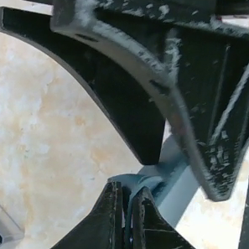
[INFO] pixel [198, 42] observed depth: 5.2 inches
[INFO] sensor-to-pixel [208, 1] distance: 4.8 inches
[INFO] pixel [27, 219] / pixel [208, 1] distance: 14.5 inches
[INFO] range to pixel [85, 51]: 7.4 inches
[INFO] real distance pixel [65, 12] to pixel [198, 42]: 2.0 inches
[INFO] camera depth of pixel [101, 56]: 7.6 inches
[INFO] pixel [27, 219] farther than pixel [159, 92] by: 11.4 inches
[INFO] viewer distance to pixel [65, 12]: 4.2 inches
